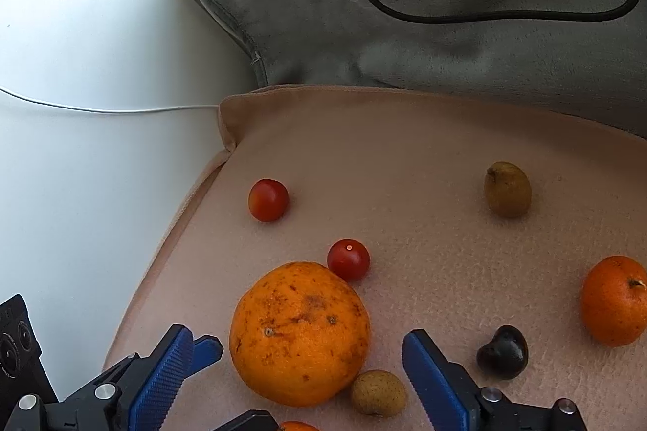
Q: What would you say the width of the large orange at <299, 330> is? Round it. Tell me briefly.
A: The large orange at <299, 330> has a width of 0.07 meters.
